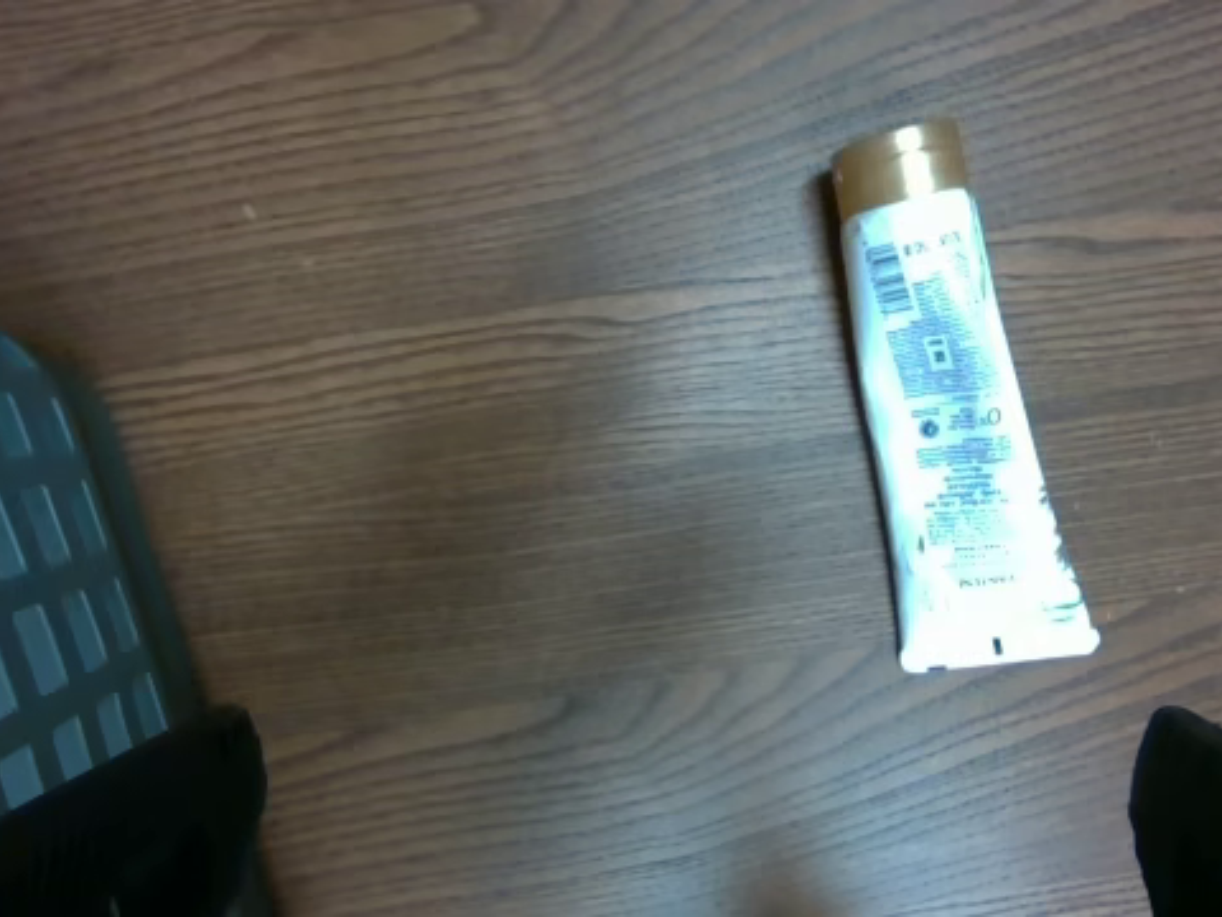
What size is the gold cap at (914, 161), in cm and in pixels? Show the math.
Real size ≈ 4.6 cm
Edge pixels: (836, 185), (960, 148)
Size in the image = √((960 - 836)² + (185 - 148)²) = 129 px
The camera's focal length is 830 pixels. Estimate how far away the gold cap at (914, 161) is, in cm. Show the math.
Distance = focal length × real size / size in the image = 830 × 4.6 / 129 = 29.6 cm
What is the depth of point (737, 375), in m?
0.341
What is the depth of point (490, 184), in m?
0.332
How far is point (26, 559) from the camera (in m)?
0.244
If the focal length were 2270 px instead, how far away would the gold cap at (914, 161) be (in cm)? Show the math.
Distance = focal length × real size / size in the image = 2270 × 4.6 / 129 = 80.9 cm
